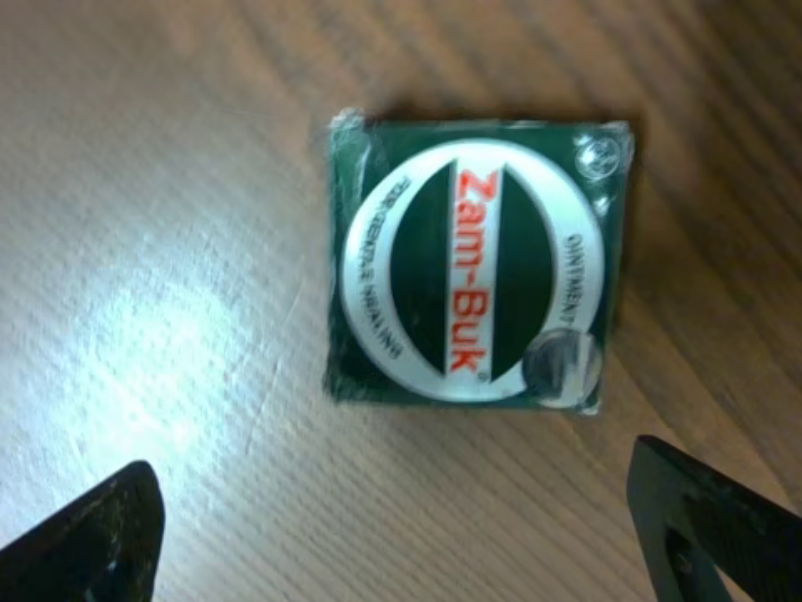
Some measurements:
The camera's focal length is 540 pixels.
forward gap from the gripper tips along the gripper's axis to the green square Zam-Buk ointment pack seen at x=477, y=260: 4.4 cm
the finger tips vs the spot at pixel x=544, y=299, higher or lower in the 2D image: lower
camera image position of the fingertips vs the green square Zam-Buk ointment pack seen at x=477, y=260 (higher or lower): lower
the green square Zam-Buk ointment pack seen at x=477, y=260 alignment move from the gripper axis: right: 2.2 cm, up: 2.8 cm
